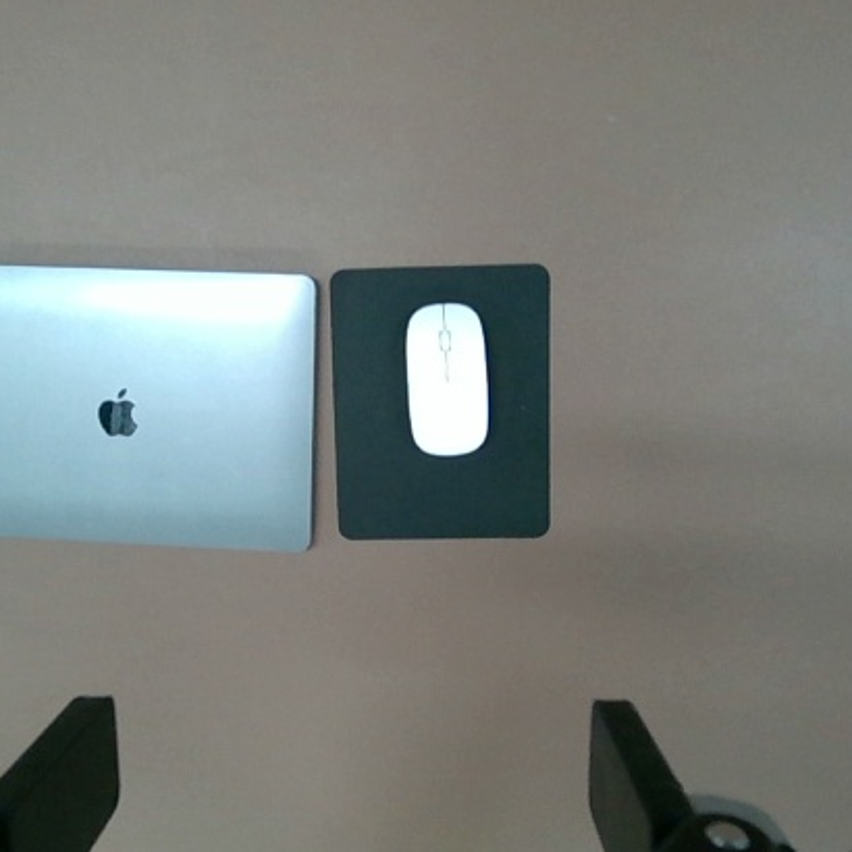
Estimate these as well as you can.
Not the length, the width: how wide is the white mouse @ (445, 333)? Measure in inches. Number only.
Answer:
2.3
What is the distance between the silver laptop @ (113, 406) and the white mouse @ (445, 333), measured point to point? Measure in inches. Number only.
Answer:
10.3
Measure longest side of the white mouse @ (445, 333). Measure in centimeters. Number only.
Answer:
11.2
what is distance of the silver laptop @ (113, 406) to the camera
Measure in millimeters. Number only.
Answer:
618
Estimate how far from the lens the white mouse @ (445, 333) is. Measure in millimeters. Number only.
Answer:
589
